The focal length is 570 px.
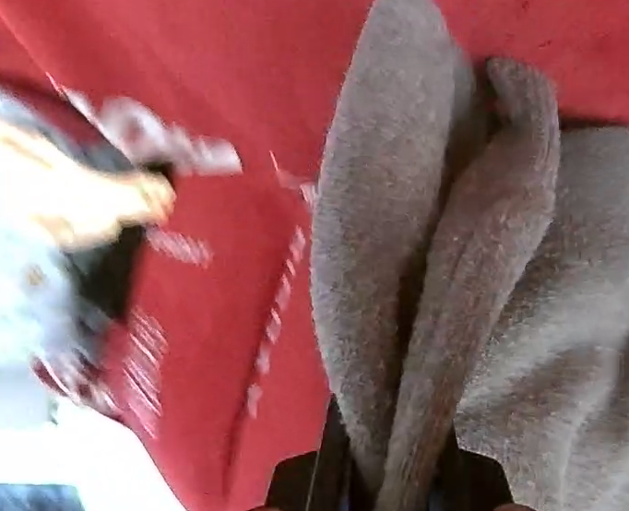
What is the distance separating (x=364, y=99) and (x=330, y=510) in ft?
0.29

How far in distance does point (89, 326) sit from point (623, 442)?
3.383 ft

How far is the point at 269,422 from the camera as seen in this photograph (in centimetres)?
53.8

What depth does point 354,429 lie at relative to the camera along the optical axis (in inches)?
4.21

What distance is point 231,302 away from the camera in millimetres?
670

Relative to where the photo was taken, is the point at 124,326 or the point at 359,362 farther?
the point at 124,326

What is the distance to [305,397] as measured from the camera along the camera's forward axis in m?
0.48

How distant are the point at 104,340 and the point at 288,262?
0.62 meters

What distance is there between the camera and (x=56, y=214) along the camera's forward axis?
96.4cm

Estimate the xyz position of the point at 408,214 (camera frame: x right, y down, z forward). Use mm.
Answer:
(20, -9, 122)

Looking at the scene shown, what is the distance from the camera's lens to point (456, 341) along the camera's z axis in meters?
0.11

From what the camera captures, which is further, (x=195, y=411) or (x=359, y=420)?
(x=195, y=411)

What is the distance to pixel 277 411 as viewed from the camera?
52.6cm

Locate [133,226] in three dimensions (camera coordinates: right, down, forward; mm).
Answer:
(-321, -52, 964)

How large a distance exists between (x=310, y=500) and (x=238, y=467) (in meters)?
0.55

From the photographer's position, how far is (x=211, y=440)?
2.163 feet

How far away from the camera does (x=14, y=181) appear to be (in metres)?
0.96

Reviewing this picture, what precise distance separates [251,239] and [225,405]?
195 mm

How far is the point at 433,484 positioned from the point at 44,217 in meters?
1.03

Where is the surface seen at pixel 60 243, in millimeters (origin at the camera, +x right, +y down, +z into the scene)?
(-478, -24, 988)

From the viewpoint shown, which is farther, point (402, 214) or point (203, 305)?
point (203, 305)
